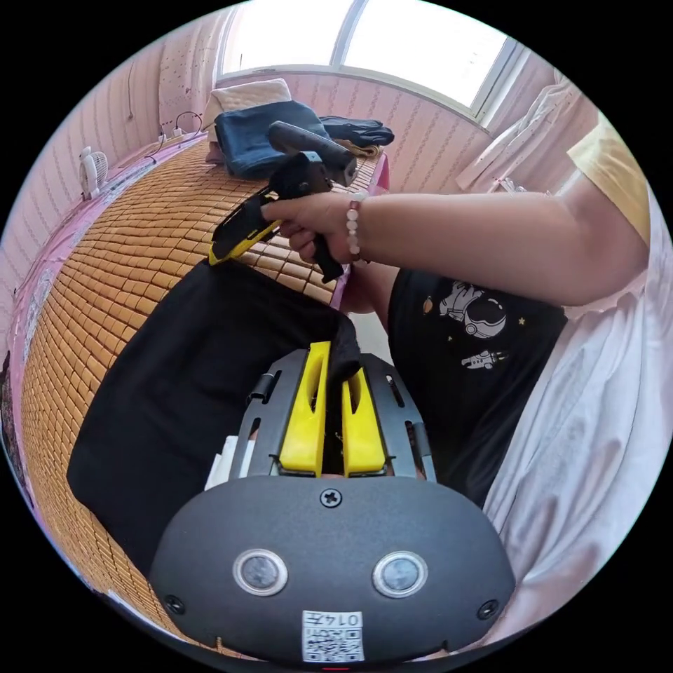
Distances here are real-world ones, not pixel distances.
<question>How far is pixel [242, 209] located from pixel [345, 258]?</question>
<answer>Roughly 13.3 centimetres in a straight line.</answer>
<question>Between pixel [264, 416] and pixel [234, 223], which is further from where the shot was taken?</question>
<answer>Pixel [234, 223] is deeper.</answer>
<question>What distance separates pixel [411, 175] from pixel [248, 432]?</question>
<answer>My estimate is 176.8 centimetres.</answer>
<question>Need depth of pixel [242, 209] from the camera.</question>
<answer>It's about 17.8 centimetres away.</answer>
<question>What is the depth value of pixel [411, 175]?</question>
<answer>Maybe 110.9 centimetres.</answer>
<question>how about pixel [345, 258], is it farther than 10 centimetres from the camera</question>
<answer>yes</answer>
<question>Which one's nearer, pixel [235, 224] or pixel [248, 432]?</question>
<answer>Pixel [248, 432] is closest.</answer>
